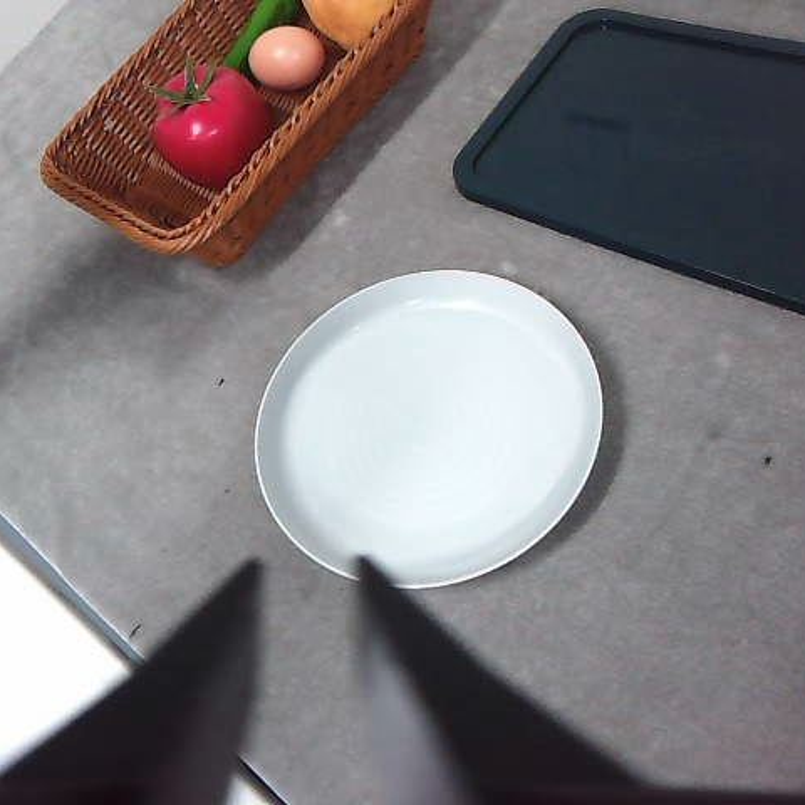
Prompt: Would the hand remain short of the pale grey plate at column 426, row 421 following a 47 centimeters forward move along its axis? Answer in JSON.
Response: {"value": false}

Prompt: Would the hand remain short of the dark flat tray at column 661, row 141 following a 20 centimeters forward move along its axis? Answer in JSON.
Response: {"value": true}

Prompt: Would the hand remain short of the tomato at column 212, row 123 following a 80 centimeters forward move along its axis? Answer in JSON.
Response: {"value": false}

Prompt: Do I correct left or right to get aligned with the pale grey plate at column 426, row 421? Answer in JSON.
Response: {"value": "right"}

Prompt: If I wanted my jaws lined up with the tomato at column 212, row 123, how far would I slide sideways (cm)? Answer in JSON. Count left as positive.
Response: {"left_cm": 6.0}

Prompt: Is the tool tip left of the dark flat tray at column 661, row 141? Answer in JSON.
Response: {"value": true}

